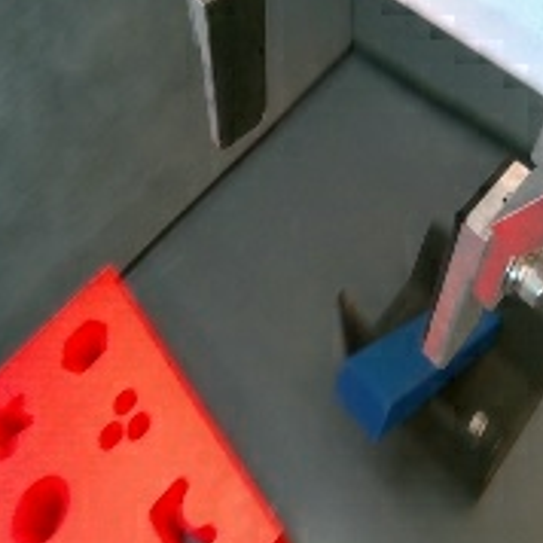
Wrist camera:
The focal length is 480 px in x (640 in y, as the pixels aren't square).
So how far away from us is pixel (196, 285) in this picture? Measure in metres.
0.445m
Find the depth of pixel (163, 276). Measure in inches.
18.1in
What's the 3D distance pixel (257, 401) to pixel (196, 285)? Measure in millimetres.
111mm
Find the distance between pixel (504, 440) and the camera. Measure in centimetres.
31.4cm
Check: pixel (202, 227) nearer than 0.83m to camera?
Yes
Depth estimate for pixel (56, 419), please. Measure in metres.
0.351m
